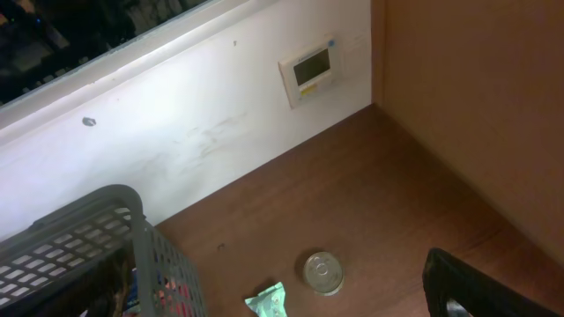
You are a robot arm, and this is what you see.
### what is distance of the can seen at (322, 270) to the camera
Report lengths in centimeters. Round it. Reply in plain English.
Approximately 54 centimetres.

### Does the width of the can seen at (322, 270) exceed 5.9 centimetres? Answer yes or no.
yes

